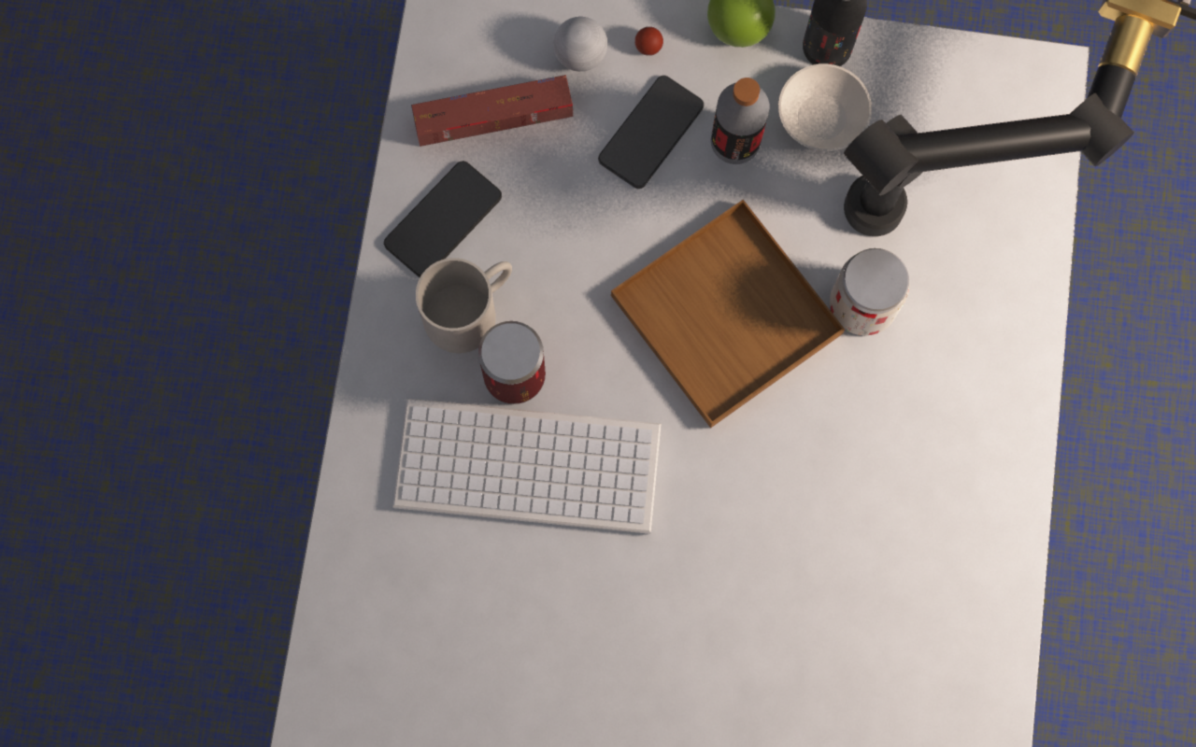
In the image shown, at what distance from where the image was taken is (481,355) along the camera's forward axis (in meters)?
2.038

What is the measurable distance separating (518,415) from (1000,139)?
632 mm

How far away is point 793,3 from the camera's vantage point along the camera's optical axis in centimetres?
296.2

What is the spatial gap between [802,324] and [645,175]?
265mm

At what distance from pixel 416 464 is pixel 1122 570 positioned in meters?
1.211

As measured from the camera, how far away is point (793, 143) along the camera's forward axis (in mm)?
2218

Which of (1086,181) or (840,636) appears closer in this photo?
(840,636)

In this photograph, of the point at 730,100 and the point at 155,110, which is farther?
the point at 155,110

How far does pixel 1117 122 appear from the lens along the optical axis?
198.6cm

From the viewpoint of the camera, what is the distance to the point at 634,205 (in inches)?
86.51

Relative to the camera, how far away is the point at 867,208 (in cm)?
215.0

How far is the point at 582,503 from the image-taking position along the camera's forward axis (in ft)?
6.863

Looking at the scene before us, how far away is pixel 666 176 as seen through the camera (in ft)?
7.239

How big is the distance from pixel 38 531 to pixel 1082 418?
63.48 inches

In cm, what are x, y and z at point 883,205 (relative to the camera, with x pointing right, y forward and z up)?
(33.6, 212.2, 19.7)

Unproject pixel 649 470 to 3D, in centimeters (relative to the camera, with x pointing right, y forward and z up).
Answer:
(6.1, 210.5, -11.3)
